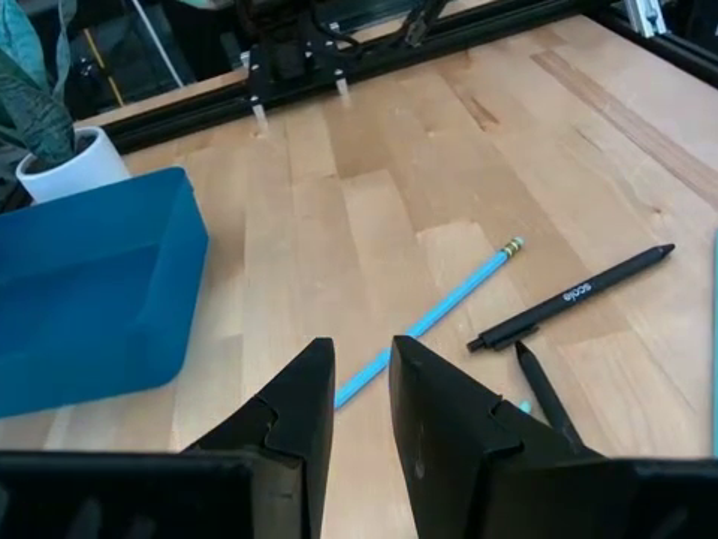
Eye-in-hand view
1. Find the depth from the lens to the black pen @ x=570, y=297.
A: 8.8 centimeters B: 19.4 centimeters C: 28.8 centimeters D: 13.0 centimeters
C
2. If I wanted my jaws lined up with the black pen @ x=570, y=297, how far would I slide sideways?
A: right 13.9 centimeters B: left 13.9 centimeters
A
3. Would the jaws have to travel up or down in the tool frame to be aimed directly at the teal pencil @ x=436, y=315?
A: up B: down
B
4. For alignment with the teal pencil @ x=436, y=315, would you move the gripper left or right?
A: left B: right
B
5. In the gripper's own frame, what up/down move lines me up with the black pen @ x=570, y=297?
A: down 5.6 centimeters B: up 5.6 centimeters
A
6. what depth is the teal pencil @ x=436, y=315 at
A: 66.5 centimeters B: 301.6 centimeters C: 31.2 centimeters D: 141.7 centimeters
C
